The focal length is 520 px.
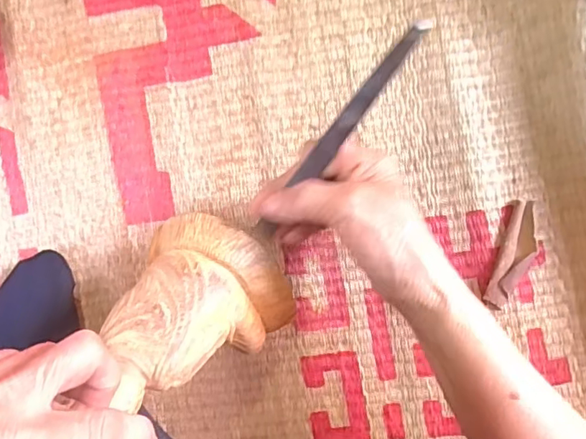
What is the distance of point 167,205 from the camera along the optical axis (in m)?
0.42

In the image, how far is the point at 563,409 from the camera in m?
0.28

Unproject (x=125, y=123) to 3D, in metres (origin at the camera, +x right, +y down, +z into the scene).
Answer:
(-0.135, -0.078, 0.421)

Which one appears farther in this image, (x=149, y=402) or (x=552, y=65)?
(x=149, y=402)

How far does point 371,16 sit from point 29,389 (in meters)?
0.34

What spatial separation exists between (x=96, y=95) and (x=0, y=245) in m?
0.15

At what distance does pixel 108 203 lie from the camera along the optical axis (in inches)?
16.73

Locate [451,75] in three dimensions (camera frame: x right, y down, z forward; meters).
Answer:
(0.117, -0.106, 0.385)

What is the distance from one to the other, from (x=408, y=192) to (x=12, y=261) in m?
0.33

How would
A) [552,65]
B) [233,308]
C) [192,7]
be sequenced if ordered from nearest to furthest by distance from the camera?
[233,308] < [552,65] < [192,7]

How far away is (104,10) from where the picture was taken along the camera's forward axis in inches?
16.55

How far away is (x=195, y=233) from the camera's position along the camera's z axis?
34.6 centimetres

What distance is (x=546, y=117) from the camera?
14.90 inches

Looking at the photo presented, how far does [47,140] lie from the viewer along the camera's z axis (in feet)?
1.39

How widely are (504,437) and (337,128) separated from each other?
0.627 feet

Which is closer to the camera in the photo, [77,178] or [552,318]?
[552,318]

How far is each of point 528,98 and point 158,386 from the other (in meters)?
0.32

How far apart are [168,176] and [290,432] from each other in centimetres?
22.4

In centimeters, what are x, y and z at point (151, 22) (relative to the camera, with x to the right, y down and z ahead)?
(-11.2, -15.6, 41.4)

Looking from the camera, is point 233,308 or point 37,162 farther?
point 37,162

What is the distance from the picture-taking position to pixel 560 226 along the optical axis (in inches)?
15.09

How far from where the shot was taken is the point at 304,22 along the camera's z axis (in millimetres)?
404

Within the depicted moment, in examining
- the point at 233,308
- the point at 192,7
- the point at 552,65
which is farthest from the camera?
the point at 192,7
